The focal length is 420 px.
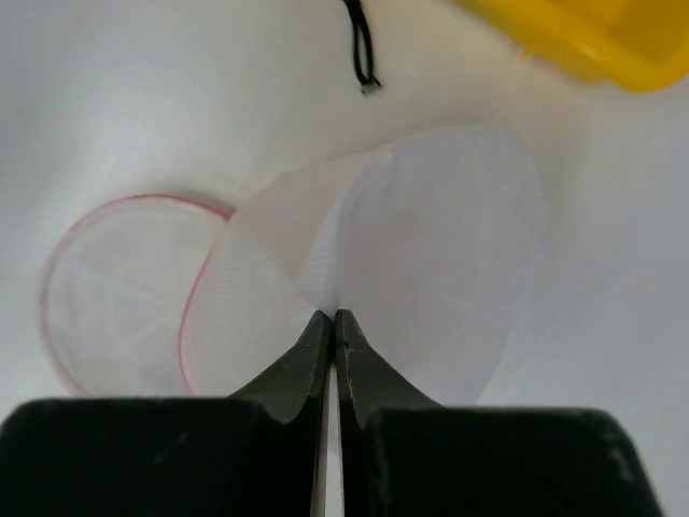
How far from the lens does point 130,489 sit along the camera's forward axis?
0.098 feet

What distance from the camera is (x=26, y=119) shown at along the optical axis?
0.260 m

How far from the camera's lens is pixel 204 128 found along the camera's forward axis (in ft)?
0.846

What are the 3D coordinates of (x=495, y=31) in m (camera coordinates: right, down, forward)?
(0.087, -0.132, 0.240)

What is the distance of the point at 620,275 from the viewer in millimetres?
265

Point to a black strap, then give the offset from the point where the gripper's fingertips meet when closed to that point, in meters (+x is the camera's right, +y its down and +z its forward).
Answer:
(364, 50), offset (0.015, -0.144, 0.095)

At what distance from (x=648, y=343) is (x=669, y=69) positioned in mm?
172

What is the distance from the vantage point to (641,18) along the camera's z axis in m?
0.217

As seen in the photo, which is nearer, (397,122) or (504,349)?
(397,122)

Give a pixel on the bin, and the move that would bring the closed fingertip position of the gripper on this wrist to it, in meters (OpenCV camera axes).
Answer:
[587,43], offset (0.118, -0.123, 0.048)

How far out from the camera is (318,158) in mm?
259

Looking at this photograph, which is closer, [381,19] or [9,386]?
[381,19]

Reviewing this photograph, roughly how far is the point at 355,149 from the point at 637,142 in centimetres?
16.8

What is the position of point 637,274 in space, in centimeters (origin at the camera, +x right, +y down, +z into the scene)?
(18.6, 0.8, 26.5)

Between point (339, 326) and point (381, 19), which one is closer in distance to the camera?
point (339, 326)

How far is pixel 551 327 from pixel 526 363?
0.029m

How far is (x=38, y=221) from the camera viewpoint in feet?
0.899

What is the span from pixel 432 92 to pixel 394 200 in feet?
0.225

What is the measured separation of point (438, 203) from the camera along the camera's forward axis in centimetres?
25.4
